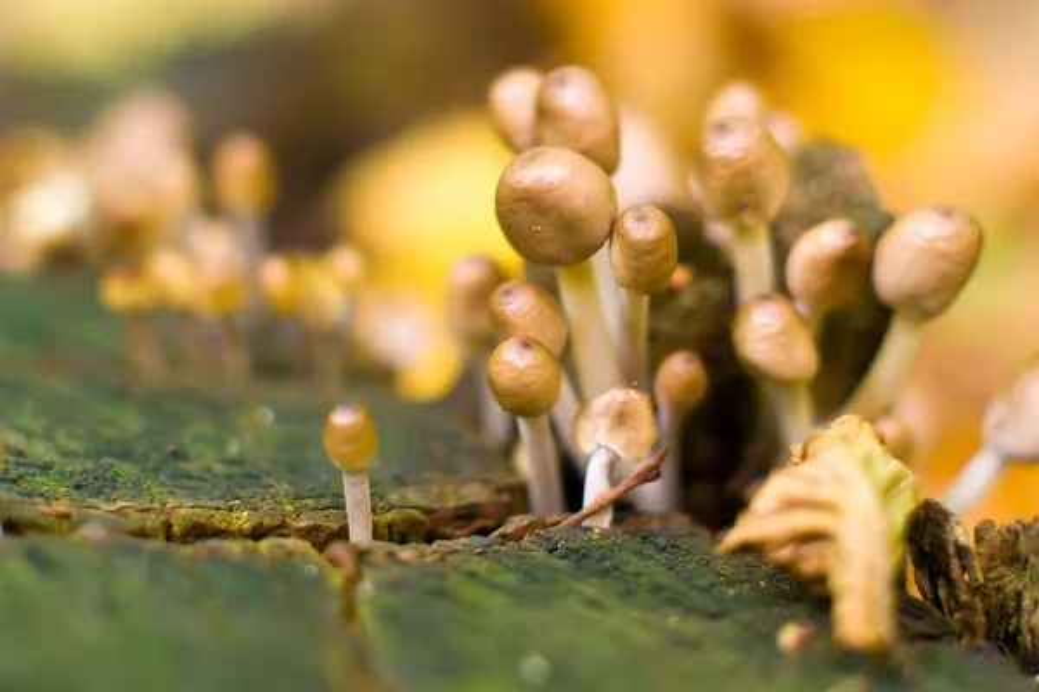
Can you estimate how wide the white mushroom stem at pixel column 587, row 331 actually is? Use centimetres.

0.4 centimeters

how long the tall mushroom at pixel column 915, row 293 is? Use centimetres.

2.5 centimeters

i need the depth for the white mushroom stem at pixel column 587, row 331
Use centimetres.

17.5 centimeters

